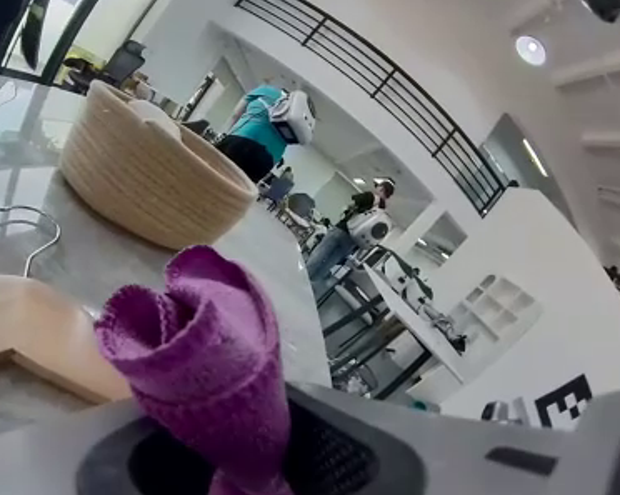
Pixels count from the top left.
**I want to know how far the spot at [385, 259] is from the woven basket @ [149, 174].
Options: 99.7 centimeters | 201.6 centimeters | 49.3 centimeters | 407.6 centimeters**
407.6 centimeters

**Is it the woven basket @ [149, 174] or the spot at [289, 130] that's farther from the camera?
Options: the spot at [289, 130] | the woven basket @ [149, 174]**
the spot at [289, 130]

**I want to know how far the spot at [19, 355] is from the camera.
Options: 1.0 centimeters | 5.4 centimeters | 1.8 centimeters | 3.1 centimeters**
5.4 centimeters

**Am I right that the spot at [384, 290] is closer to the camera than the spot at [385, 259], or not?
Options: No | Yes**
Yes

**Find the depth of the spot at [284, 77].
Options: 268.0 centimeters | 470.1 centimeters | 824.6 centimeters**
470.1 centimeters

